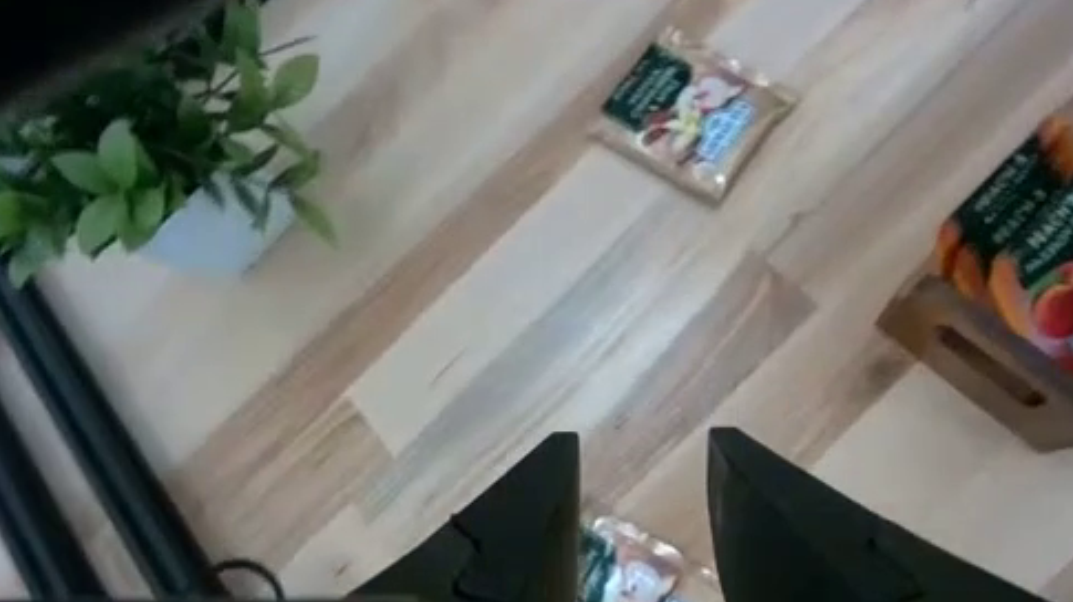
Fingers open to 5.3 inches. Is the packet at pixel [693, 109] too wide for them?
No.
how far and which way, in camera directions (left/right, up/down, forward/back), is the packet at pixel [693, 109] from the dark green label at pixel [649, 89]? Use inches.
0.8 right, then 0.5 down, then 0.4 back
